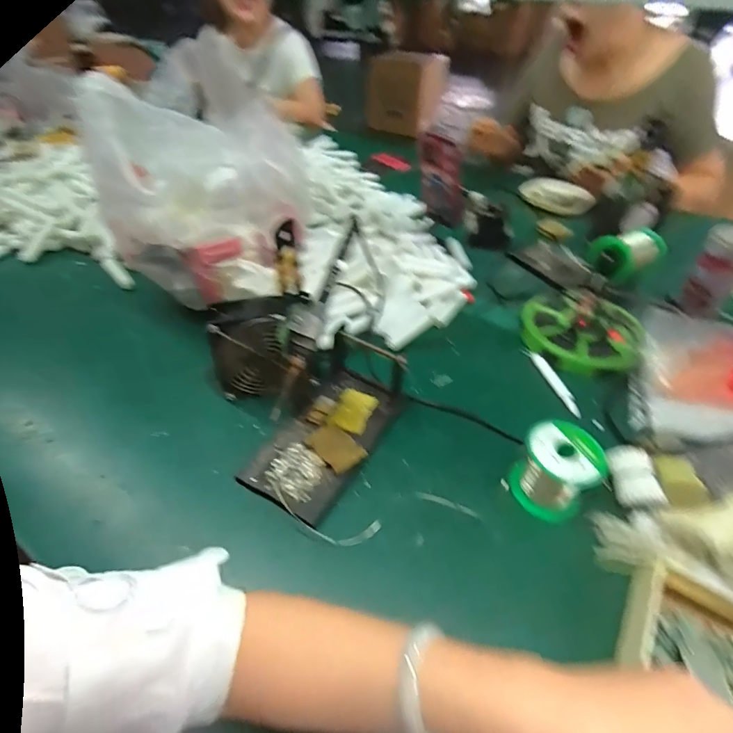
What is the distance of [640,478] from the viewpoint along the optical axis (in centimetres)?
42.1

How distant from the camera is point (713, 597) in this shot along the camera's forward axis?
13.40 inches

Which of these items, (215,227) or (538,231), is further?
(538,231)

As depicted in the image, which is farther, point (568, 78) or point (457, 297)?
point (568, 78)

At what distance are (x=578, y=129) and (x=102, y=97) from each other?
0.884 meters

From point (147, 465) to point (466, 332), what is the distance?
0.682m

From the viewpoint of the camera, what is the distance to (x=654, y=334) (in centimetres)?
53.2

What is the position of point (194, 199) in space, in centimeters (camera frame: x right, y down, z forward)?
(-21.2, -20.6, 52.8)

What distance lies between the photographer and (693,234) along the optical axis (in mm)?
774

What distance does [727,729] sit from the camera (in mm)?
202

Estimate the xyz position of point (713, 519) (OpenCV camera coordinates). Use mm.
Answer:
(306, 135, 378)

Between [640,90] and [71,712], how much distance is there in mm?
1227

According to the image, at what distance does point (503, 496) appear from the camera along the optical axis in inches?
17.02

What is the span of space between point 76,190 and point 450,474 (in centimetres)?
72.5

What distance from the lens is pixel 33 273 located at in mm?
657

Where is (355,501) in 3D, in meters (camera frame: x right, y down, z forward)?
(-0.011, 0.135, 0.427)

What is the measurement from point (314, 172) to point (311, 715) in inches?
35.68

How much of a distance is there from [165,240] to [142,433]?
460 millimetres

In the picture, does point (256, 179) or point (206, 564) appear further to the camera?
point (256, 179)

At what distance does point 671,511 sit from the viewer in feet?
1.318

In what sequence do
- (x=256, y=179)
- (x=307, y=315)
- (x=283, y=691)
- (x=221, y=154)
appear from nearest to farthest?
(x=283, y=691), (x=307, y=315), (x=221, y=154), (x=256, y=179)

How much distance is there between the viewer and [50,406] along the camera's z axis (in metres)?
0.804

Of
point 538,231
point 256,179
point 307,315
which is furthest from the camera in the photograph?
point 538,231
